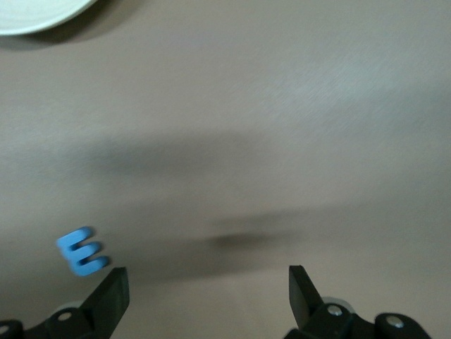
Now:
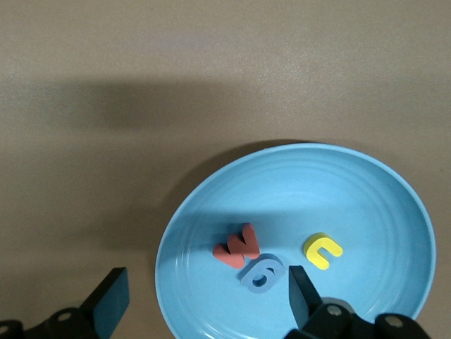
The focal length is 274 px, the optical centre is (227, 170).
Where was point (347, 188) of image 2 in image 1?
out of view
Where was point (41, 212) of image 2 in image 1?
[395, 176]
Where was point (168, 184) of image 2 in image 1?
out of view
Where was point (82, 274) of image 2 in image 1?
[427, 237]
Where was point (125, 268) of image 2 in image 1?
on the gripper
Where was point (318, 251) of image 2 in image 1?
out of view
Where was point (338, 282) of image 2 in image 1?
out of view
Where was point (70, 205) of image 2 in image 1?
[424, 165]
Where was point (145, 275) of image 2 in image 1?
out of view
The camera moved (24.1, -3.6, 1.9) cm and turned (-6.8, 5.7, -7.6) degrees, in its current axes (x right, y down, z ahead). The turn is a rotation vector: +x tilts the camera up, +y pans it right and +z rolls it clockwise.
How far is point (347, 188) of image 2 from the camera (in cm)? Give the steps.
Match in image 1: out of view, so can't triangulate
Depth by eye ≈ 19.1 cm
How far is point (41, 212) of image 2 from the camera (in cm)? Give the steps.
Match in image 1: (395, 176)
Lens distortion: small
Without the rotation = (395, 176) rotated by (6.8, -5.7, 7.6) degrees = (360, 163)
Shift in x = 360 - 41 = 319 px
Pixels from centre = 360 - 227 = 133 px
Depth = (focal length * move right - pixels from centre * move ahead) / shift = (274 * 24.1 - 133 * 1.9) / 319 = (6603.4 - 252.7) / 319 = 6350.7 / 319 = 19.9 cm
